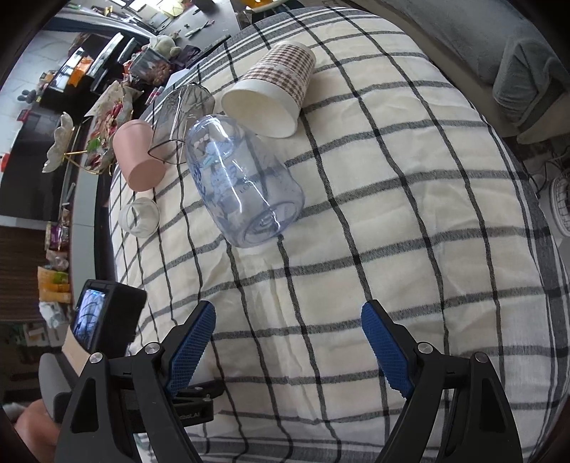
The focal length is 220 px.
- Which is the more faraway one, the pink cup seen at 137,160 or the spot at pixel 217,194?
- the pink cup seen at 137,160
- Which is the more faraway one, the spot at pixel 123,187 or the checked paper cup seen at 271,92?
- the spot at pixel 123,187
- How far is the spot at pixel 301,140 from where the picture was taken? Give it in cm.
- 19.1 centimeters
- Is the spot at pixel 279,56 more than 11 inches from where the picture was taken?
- nope
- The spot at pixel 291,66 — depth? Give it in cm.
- 14.5 centimeters
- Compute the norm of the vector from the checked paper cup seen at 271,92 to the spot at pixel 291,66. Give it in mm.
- 44 millimeters
